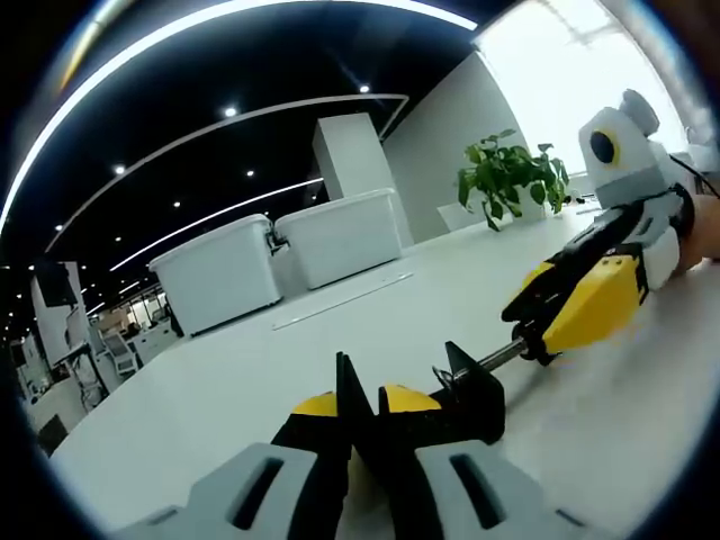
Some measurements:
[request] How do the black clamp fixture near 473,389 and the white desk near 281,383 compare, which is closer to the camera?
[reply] The black clamp fixture
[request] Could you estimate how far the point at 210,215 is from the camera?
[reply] 373.1 cm
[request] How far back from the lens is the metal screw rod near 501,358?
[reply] 10.1 cm
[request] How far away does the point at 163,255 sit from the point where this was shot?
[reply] 52.7 cm
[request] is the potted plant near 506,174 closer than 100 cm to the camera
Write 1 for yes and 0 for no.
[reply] 1
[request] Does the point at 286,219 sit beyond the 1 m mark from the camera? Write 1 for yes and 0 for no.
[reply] 0
